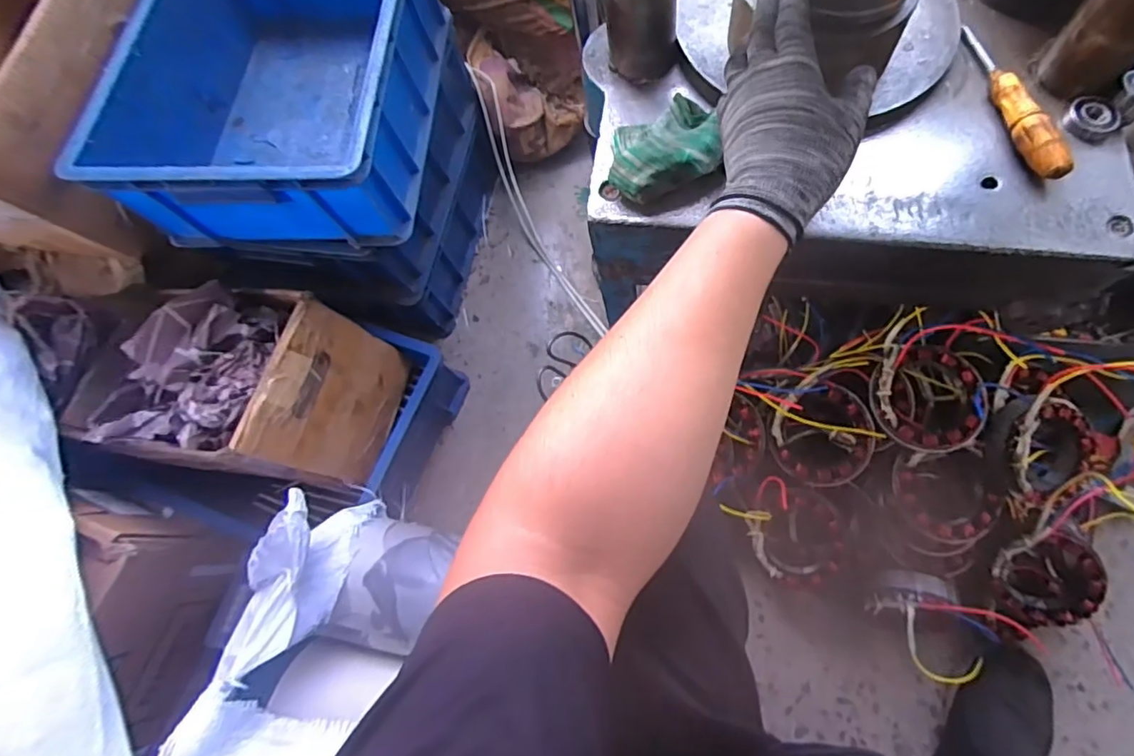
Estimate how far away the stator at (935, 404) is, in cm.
62.5
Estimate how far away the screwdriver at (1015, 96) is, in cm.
48.3
